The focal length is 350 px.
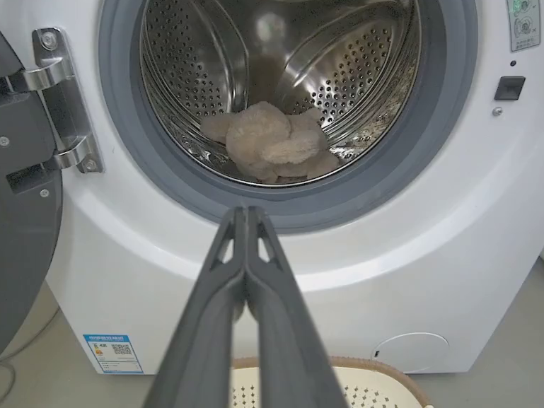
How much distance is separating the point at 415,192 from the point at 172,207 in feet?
0.893

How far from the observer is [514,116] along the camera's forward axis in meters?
0.336

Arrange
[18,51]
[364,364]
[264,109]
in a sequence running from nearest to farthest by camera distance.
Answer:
[18,51] < [364,364] < [264,109]

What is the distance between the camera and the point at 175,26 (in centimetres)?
54.6

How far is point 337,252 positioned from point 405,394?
19.6cm

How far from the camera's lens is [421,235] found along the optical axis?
1.364 ft

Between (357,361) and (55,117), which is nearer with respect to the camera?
(55,117)

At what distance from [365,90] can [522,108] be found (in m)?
0.374

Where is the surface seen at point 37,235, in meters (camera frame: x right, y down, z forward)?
(-0.220, 0.029, 0.308)

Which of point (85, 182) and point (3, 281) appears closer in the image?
point (3, 281)

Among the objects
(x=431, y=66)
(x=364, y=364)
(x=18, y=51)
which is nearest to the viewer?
(x=18, y=51)

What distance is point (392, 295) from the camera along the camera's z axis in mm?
449

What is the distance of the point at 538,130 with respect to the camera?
1.081ft

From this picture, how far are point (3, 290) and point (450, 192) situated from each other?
0.462 meters

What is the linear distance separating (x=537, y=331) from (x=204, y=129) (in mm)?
723

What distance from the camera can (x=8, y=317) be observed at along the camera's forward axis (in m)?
0.315

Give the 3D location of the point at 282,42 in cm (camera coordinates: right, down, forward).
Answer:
(1.7, -29.8, 62.8)

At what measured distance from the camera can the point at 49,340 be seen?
0.644 metres

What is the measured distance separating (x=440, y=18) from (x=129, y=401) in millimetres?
667

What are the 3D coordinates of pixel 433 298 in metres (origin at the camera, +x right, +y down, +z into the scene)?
(0.205, 0.121, 0.454)

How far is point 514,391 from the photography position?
1.869 ft

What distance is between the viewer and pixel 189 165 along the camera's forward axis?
1.410 feet

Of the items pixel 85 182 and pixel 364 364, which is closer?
pixel 85 182
